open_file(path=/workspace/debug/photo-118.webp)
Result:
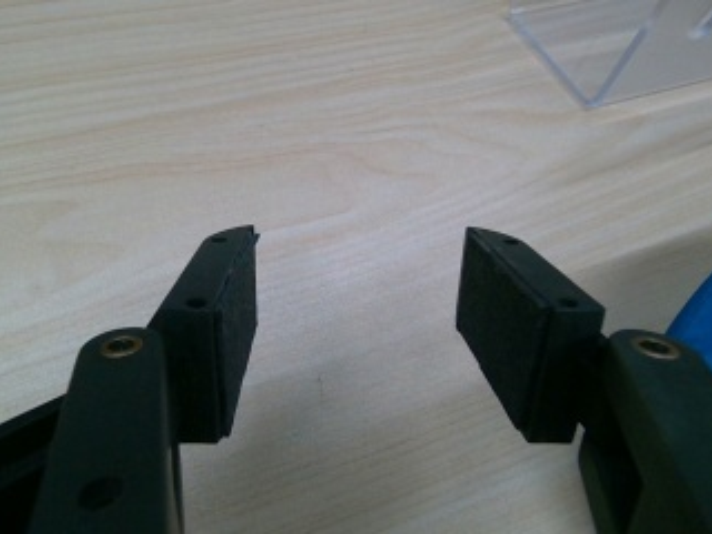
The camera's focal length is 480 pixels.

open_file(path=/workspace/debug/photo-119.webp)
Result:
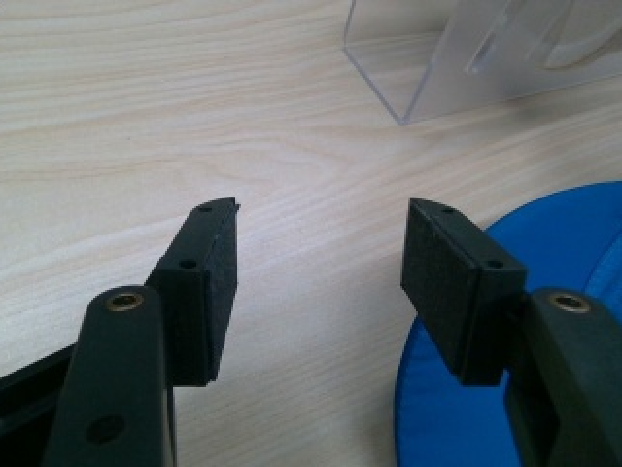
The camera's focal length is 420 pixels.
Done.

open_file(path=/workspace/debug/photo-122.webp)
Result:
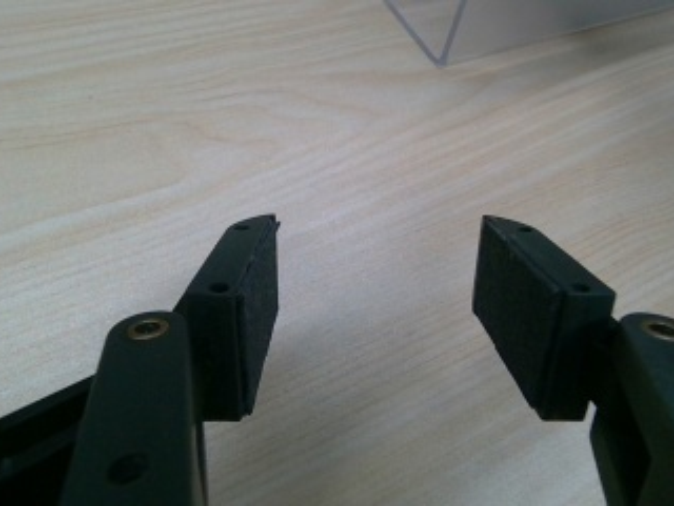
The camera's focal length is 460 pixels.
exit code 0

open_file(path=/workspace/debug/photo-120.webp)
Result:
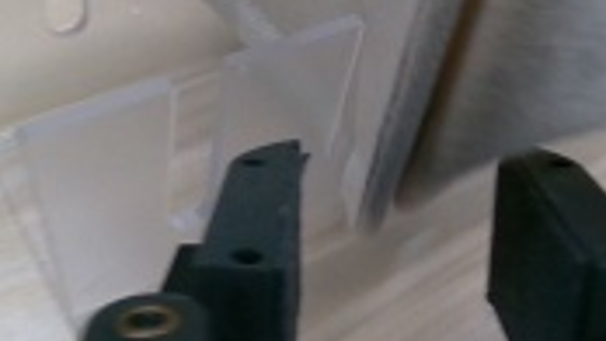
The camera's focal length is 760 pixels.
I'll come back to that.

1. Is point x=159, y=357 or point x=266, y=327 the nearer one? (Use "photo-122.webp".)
The closer one is point x=159, y=357.
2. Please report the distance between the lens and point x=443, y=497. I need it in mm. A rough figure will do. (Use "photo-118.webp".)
Around 118 millimeters.
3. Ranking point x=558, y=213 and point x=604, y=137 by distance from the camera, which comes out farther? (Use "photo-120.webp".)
The more distant is point x=604, y=137.
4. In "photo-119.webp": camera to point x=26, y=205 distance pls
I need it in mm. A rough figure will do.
Point x=26, y=205 sits about 150 millimeters away.
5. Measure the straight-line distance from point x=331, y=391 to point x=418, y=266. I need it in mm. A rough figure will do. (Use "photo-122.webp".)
They're about 45 millimeters apart.
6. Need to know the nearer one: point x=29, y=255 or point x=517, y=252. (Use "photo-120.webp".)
Should be point x=517, y=252.
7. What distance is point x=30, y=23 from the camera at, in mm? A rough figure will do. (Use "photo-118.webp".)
186 millimeters.
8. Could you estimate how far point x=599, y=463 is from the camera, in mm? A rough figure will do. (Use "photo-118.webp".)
The camera is 71 millimeters from point x=599, y=463.
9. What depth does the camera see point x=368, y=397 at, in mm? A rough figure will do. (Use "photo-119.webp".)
Point x=368, y=397 sits about 137 millimeters away.
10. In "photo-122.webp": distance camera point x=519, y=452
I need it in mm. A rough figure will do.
113 millimeters, roughly.
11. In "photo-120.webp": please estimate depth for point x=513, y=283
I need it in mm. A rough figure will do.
Approximately 104 millimeters.
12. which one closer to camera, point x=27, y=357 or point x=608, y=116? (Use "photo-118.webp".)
Point x=27, y=357, by the look of it.
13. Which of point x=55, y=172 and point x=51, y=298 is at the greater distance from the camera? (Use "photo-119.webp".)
Point x=55, y=172.
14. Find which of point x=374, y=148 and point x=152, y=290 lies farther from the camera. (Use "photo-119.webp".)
Point x=374, y=148, I'd say.
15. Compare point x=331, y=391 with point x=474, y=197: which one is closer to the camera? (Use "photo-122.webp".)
Point x=331, y=391 sits closer.
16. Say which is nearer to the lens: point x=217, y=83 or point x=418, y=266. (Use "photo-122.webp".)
Point x=418, y=266 is the nearer one.
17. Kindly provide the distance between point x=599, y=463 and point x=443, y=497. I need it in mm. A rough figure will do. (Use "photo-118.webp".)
My estimate is 56 millimeters.
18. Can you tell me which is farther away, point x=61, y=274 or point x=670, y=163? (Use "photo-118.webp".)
I'd go with point x=670, y=163.
